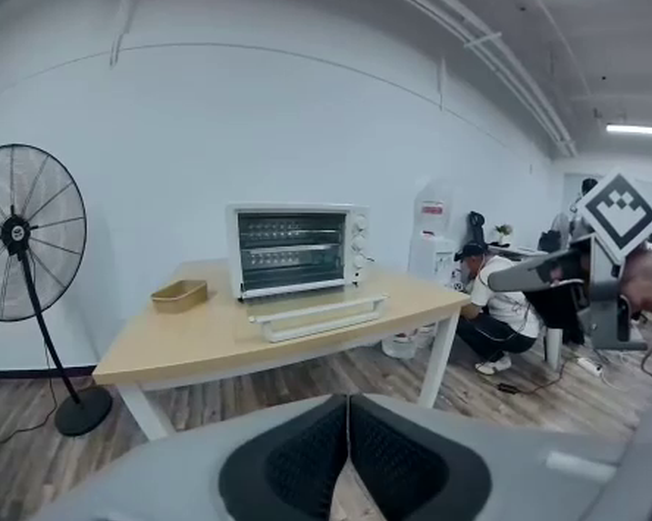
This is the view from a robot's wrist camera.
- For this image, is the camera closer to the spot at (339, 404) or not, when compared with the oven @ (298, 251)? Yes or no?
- Yes
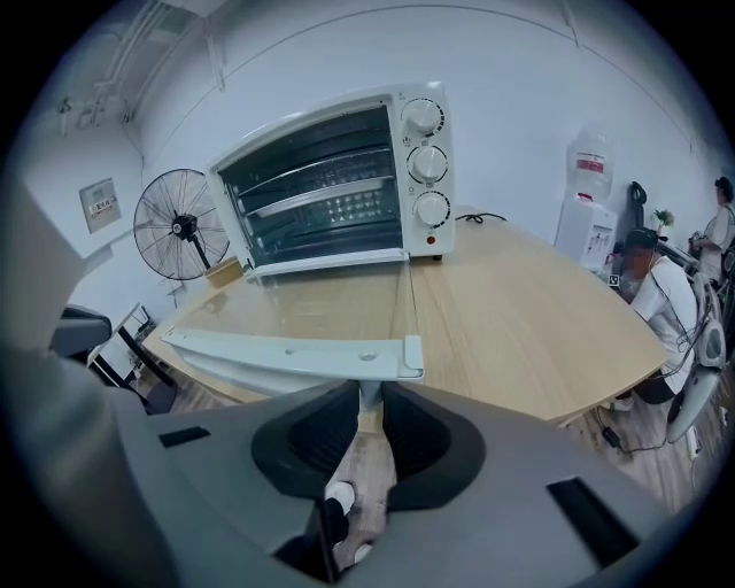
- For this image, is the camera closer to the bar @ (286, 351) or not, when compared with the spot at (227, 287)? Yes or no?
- Yes
